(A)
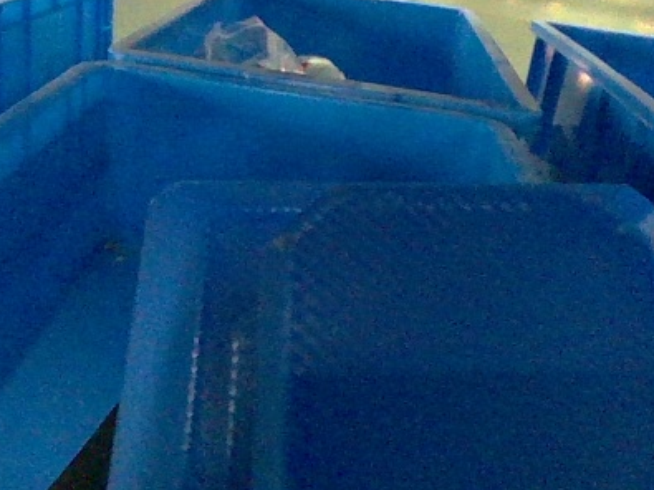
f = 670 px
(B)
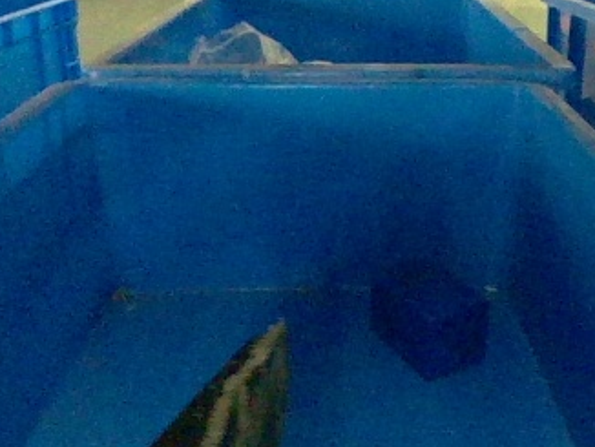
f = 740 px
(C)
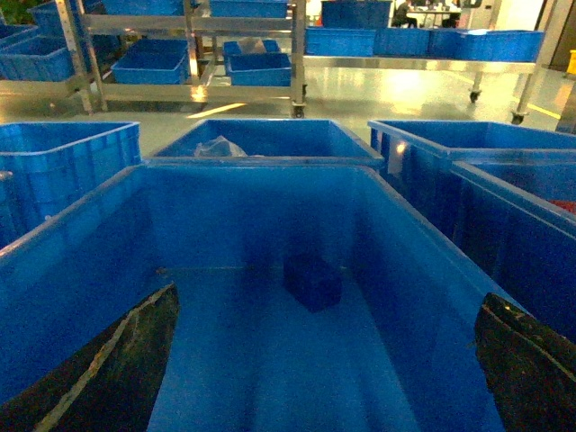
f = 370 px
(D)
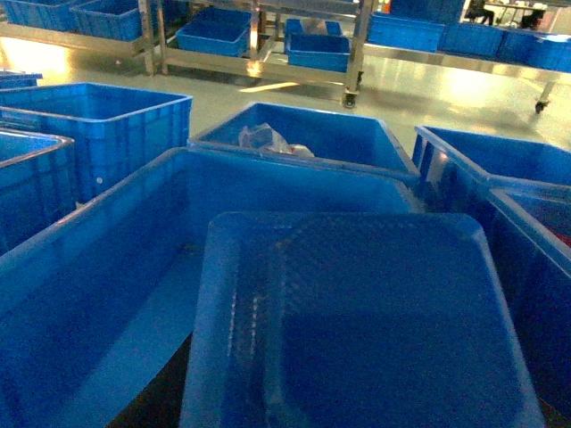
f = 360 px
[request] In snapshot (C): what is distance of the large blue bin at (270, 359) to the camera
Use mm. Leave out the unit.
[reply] 383
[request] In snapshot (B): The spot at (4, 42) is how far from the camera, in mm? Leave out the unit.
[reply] 777
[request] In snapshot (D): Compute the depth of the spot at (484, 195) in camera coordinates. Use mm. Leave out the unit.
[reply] 518
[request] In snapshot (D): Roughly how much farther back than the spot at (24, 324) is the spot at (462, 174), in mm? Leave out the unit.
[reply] 362
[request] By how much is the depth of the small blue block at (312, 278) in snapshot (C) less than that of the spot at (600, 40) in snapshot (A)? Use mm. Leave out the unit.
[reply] 481
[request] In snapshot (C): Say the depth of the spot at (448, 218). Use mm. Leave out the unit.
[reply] 538
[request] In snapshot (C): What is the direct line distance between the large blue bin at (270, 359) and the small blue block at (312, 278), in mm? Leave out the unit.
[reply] 107
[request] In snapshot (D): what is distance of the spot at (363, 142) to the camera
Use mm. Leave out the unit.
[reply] 941
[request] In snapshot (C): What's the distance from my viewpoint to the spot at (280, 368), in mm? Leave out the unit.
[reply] 372
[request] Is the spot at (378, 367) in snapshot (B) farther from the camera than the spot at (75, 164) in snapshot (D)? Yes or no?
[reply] no
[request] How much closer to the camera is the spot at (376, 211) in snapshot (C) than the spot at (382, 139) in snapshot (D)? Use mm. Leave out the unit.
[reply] 393
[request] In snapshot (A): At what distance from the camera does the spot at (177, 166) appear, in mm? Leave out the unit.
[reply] 528
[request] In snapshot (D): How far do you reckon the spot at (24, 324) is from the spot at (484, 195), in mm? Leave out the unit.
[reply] 548
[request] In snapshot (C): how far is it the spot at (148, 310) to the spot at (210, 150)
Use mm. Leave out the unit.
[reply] 699
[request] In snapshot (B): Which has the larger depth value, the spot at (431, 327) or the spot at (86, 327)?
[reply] spot at (86, 327)
